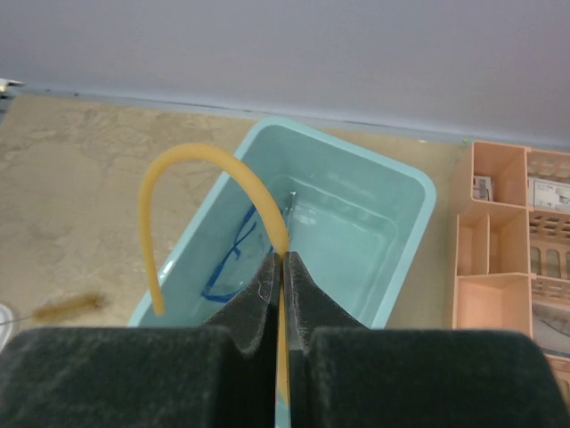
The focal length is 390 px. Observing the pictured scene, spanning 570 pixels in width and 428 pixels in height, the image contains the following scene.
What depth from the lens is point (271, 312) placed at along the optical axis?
8.9cm

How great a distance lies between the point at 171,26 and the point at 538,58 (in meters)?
0.448

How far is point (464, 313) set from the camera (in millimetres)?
451

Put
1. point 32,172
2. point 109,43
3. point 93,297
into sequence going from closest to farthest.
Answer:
1. point 93,297
2. point 109,43
3. point 32,172

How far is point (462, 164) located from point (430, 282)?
158 millimetres

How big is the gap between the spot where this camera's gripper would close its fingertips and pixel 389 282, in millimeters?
239

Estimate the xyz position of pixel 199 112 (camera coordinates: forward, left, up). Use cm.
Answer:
(63.3, 14.0, 16.4)

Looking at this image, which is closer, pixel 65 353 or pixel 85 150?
pixel 65 353

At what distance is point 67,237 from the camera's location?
55.8 cm

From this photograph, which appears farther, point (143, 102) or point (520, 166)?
point (143, 102)

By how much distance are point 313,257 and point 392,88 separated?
0.255 metres

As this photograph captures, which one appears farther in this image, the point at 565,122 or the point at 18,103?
the point at 18,103

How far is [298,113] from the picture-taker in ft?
2.036

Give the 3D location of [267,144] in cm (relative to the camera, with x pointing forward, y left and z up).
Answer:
(45.4, 2.0, 8.1)

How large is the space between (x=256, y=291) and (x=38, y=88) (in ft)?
2.516

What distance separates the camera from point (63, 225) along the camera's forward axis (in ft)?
1.859

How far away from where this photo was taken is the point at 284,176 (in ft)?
1.717

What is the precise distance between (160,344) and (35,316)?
594 millimetres

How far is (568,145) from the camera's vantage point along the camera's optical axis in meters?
0.567

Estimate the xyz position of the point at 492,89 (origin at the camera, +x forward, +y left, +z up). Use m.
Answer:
(0.498, -0.268, 0.161)

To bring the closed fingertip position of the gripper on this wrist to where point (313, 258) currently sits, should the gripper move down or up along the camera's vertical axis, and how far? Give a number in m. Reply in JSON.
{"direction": "down", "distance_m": 0.041}

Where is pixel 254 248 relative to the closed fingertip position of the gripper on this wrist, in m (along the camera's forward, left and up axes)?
(0.355, 0.039, -0.027)

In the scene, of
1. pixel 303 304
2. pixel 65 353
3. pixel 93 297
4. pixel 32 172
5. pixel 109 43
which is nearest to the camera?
pixel 65 353

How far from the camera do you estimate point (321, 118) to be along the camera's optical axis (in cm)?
61.6

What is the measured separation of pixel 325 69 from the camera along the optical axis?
1.713 ft

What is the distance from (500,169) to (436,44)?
0.188 meters

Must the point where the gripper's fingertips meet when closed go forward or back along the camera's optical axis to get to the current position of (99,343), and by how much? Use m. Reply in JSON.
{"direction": "back", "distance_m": 0.116}
